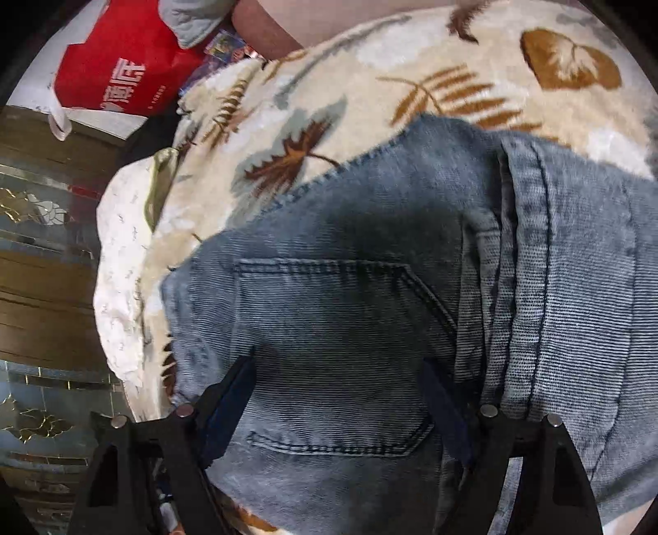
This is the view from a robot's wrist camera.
(1) Tell me how far into the scene the pants at (370, 312) sits, measured from the camera.
Solution: Approx. 11.8 cm
(2) How far away from the viewer does point (269, 404) sit?
Solution: Approx. 13.0 cm
(3) Of point (154, 310) and point (247, 323), is the latter farther from the camera?
Solution: No
(4) How far is point (311, 346) from the pants at (370, 312)?
Solution: Approx. 3.5 cm
(5) I'm trying to tell which is farther from the camera, point (493, 270) or point (167, 376).
Solution: Point (167, 376)
(6) What depth would a depth sensor at the camera report for point (337, 507)?
Solution: Approx. 10.5 cm
